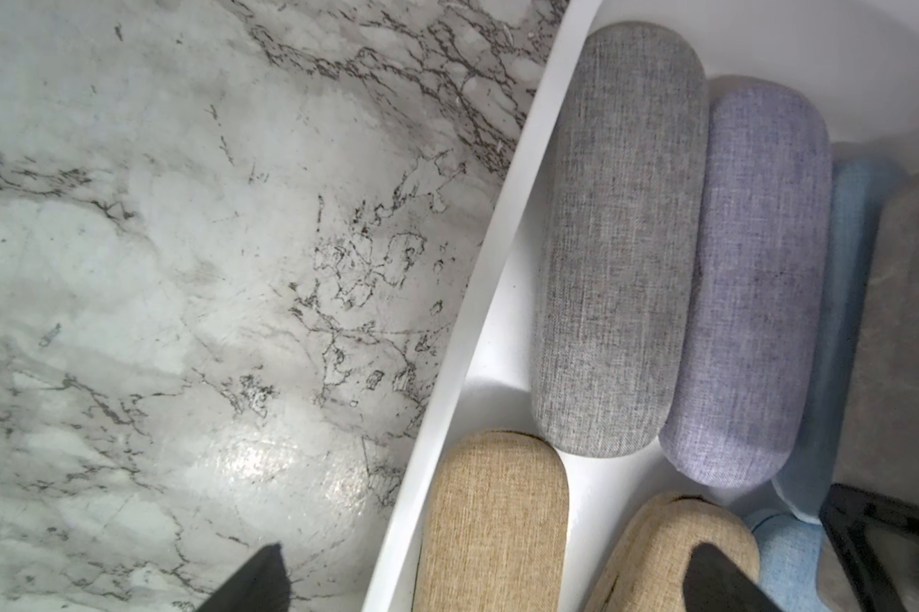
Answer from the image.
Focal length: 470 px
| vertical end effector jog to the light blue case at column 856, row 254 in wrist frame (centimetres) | 1.8 up |
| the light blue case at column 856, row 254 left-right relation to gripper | right |
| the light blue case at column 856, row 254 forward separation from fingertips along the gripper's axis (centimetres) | 11.8 |
